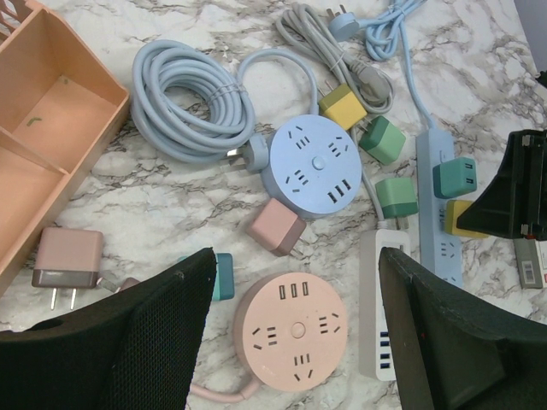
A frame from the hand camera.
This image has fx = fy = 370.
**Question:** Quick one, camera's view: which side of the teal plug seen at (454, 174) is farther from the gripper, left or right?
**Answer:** Right.

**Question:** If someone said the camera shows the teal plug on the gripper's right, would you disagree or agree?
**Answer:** Agree.

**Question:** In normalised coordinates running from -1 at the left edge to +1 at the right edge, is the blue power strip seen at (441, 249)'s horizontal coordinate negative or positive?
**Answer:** Positive.

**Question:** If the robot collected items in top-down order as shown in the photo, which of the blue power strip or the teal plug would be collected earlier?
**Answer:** The teal plug.

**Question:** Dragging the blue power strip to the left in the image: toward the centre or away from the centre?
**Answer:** Toward the centre.

